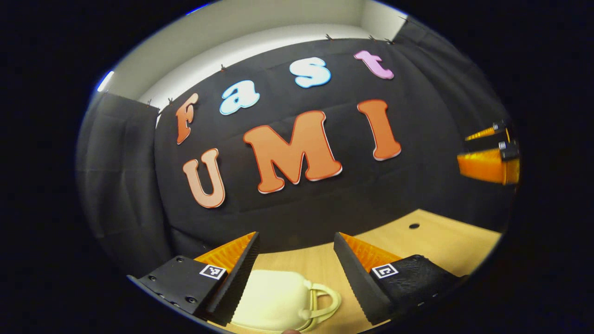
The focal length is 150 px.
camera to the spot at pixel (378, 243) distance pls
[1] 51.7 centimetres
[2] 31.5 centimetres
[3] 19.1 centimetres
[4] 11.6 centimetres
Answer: 1
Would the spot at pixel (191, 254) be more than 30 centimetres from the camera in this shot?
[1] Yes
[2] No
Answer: 1
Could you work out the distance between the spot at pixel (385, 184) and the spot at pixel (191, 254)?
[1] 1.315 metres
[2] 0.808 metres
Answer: 1
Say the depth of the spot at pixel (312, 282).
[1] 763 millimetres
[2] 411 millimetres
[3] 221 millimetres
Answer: 2
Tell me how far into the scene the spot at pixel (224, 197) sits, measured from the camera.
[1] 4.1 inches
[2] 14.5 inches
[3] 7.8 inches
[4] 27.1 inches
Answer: 4
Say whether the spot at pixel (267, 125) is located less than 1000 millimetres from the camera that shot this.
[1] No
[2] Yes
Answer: 2
